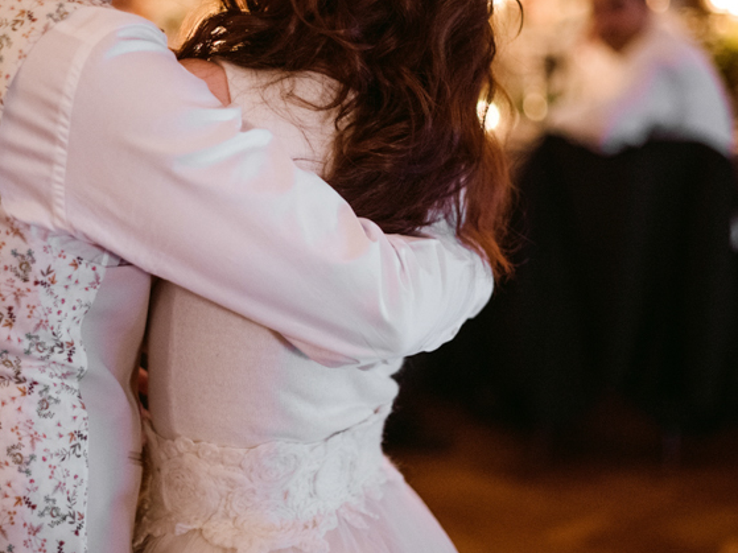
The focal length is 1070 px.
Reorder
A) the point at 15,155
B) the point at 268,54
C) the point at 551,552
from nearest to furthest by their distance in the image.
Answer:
the point at 15,155 → the point at 268,54 → the point at 551,552

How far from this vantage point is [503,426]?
382 centimetres

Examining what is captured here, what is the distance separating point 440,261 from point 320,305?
182 mm

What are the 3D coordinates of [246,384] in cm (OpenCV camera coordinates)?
(-13, 11, 113)

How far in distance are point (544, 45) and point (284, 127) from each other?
15.0ft

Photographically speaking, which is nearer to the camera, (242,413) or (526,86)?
(242,413)

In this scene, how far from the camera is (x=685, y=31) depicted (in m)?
5.52

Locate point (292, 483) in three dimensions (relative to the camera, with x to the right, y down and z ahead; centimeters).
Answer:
(-8, 22, 118)

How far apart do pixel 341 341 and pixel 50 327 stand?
0.89 feet

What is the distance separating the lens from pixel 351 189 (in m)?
1.14

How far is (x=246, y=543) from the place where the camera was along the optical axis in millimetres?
1154

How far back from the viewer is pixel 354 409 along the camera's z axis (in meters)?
1.22

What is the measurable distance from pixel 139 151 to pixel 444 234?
431mm

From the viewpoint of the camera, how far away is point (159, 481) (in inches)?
47.0

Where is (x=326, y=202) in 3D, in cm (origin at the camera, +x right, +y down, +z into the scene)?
(-4, -7, 100)

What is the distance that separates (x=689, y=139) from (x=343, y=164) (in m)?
2.43

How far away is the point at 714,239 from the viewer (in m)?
3.25

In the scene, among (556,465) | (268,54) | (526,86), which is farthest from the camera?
(526,86)

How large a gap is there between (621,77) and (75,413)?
3655mm

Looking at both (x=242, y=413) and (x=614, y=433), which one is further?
(x=614, y=433)

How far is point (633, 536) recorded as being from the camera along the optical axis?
9.86 ft

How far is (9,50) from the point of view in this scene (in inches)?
36.9

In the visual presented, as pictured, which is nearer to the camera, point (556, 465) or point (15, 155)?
point (15, 155)
